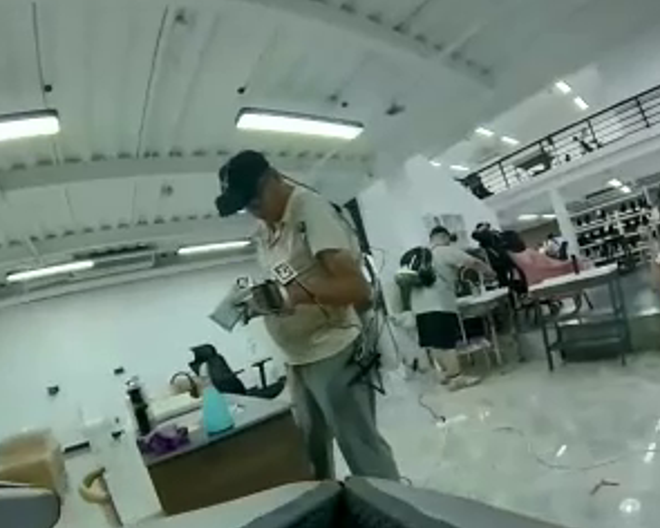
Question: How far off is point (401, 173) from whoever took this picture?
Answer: approx. 4.009 m

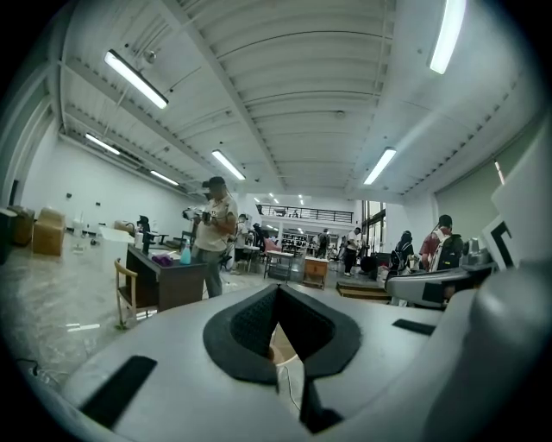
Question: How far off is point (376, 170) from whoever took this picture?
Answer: approx. 1.899 m

